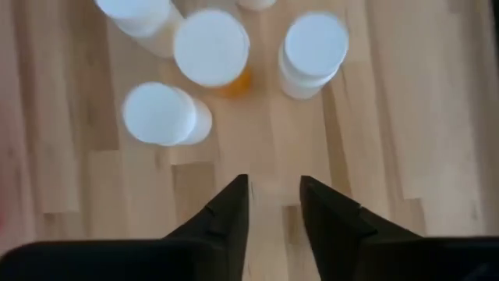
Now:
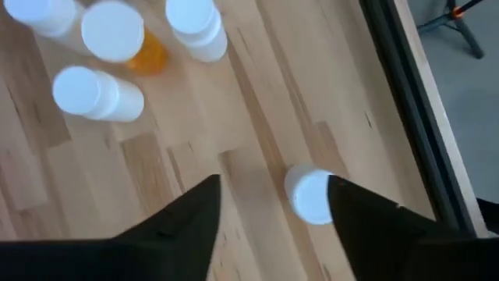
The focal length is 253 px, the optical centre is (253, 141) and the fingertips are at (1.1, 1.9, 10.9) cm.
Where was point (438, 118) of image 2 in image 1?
out of view
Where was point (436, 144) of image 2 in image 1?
out of view
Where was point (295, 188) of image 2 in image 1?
out of view
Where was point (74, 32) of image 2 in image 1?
[161, 36]
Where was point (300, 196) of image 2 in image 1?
out of view
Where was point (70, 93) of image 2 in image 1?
[144, 116]
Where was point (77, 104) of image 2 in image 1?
[149, 131]
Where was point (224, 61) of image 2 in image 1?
[316, 100]
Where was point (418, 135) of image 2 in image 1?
out of view
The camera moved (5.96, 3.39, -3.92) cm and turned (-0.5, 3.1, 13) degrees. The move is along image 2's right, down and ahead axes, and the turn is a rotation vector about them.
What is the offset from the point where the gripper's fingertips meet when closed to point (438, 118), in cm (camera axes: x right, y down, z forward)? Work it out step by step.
In image 1: out of view, so can't triangulate
Estimated depth ~ 23.3 cm
Right of the camera ~ 17.2 cm
Down from the camera ~ -2.1 cm
From the fingertips = (right, down, depth) - fingertips = (17.2, -2.1, 23.3) - (1.1, 1.9, 10.9) = (16.1, -4.0, 12.4) cm
Between the fingers? no
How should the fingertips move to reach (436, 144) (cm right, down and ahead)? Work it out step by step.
In image 1: out of view, so can't triangulate
Estimated depth ~ 23.0 cm
Right of the camera ~ 16.8 cm
Down from the camera ~ 0.3 cm
From the fingertips = (right, down, depth) - fingertips = (16.8, 0.3, 23.0) - (1.1, 1.9, 10.9) = (15.7, -1.6, 12.1) cm
Between the fingers? no
